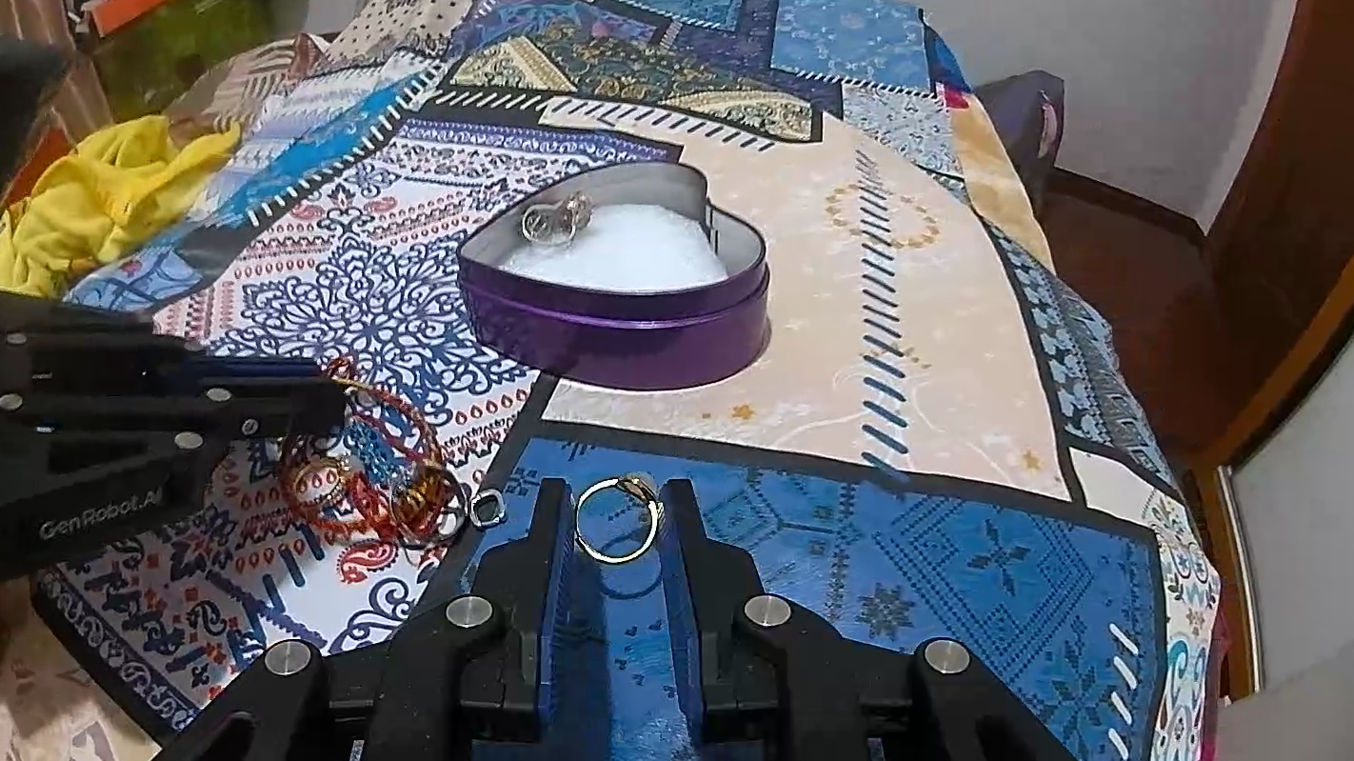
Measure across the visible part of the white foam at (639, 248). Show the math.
Actual size ≈ 7.0 cm
Endpoints: (518, 248), (711, 248)
Apparent size = 711 − 518 = 193 px
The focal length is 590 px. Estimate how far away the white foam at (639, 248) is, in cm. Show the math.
Distance from the camera = focal length × actual size ÷ apparent size = 590 × 7.0 ÷ 193 = 21.4 cm
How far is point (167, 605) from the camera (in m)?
0.124
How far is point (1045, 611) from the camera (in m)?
0.106
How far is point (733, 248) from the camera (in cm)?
19.5
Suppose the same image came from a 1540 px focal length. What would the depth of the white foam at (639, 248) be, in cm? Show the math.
Distance from the camera = focal length × actual size ÷ apparent size = 1540 × 7.0 ÷ 193 = 55.9 cm
